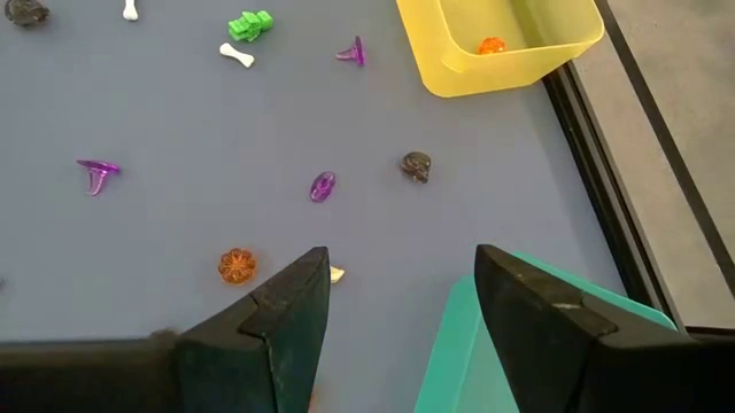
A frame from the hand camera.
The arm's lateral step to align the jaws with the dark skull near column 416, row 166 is 27 millimeters right.
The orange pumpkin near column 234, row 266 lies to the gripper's left.
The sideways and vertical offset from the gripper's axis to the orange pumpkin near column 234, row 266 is 95 millimeters left and 65 millimeters down.
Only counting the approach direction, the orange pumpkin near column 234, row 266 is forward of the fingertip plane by 115 millimeters.
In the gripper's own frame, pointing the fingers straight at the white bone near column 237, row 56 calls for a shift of 107 millimeters left and 62 millimeters up.
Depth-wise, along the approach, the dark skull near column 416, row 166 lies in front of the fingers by 175 millimeters.
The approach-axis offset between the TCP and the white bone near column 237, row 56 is 205 millimeters.
